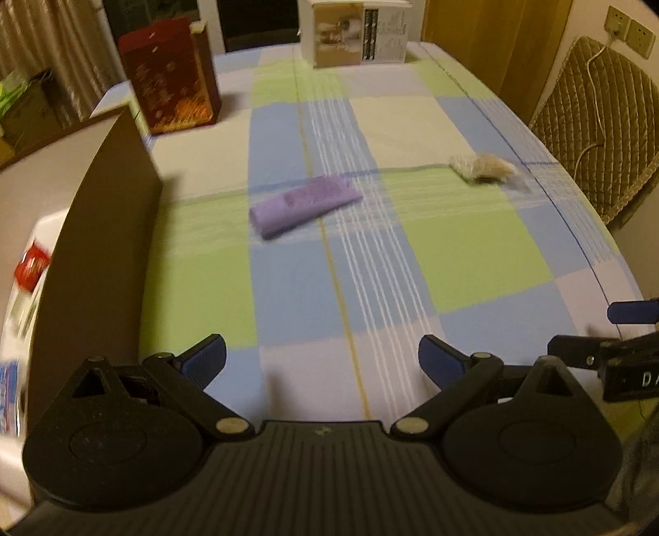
(1) Tell me the width of the purple tube in the real world. Measure in meters. A rough figure will do.
Solution: 0.03
(2) What distance is there between the purple tube at (282, 212) and the box at (340, 32), in meters? A rough figure will do.
Solution: 0.39
(3) Depth reading at the purple tube, in meters? A rough figure will do.
Solution: 0.28
(4) Camera-to-box at (340, 32) range, in meters? A rough figure will do.
Solution: 0.43
